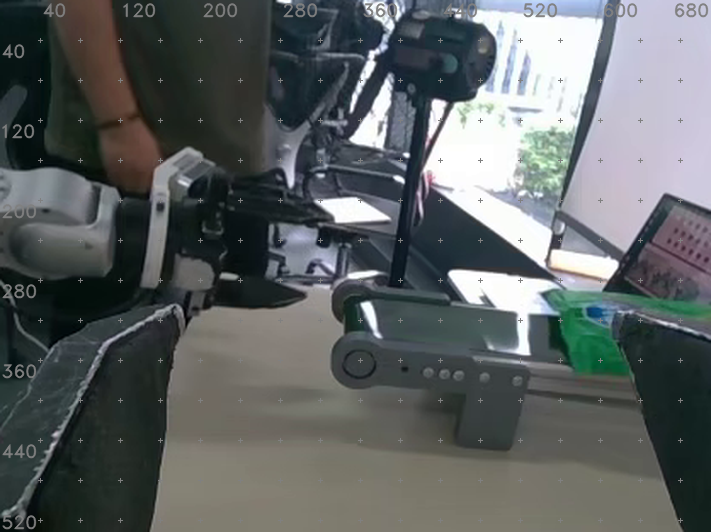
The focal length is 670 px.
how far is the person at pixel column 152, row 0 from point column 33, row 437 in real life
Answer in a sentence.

That's roughly 957 millimetres.

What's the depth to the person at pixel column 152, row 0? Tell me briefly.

Looks like 905 millimetres.

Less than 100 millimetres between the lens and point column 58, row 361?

Yes.

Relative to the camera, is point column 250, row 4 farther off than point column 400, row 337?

Yes.

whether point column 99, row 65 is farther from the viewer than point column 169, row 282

Yes.

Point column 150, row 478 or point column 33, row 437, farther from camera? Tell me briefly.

Farther: point column 150, row 478

